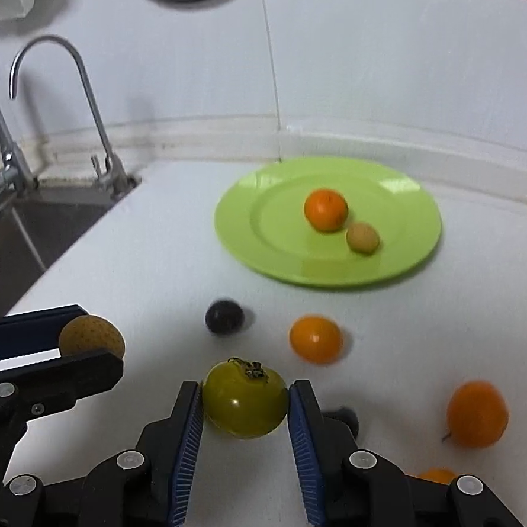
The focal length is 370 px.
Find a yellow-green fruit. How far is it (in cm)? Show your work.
Location: (244, 397)
Endpoints: (229, 433), (260, 364)
Span in the image = √((260 − 229)² + (433 − 364)²) = 76 px
Real span ≈ 2.5 cm
Distance = focal length × real span ÷ span in the image = 370 × 2.5 ÷ 76 = 12.2 cm
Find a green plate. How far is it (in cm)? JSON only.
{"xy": [261, 224], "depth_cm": 35.8}
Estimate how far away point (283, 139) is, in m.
0.440
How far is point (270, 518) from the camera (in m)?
0.174
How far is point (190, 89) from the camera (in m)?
0.449
